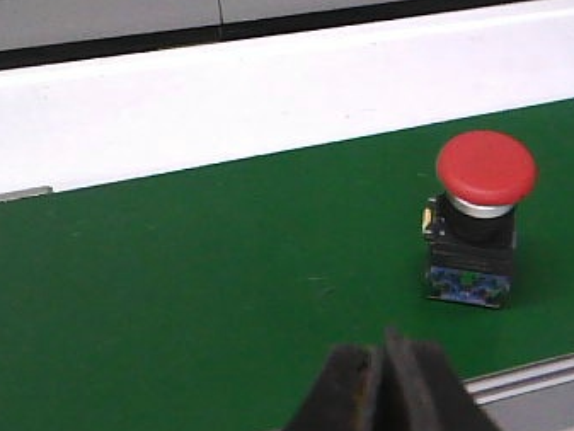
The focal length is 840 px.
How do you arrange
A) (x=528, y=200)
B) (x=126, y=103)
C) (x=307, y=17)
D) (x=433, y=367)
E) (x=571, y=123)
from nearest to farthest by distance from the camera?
(x=433, y=367) → (x=528, y=200) → (x=571, y=123) → (x=126, y=103) → (x=307, y=17)

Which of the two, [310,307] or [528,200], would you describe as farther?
[528,200]

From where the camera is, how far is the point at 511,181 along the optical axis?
305 mm

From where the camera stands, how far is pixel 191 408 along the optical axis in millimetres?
339

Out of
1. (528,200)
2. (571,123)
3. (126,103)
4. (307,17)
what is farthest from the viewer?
(307,17)

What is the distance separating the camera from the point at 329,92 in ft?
1.850

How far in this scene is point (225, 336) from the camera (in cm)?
36.0

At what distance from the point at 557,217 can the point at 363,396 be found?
0.325 meters

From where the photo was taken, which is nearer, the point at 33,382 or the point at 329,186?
the point at 33,382

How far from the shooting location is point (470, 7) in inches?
24.59

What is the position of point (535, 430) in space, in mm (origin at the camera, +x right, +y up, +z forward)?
(119, -103, 396)

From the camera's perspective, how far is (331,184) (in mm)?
414

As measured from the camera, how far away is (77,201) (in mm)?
411

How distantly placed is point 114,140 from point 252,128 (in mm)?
85

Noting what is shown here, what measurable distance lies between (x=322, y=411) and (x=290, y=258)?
29.4 centimetres

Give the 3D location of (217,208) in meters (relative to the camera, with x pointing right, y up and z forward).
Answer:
(-0.033, 0.003, 0.406)

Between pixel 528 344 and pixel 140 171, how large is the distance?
0.269 meters

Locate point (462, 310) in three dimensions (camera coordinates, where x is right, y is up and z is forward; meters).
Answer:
(0.077, -0.042, 0.363)

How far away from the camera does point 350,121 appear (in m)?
0.546

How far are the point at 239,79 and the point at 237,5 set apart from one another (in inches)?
2.16

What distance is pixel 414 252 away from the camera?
0.385m

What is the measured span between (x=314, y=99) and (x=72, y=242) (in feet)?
0.719

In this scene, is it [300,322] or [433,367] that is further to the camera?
[300,322]
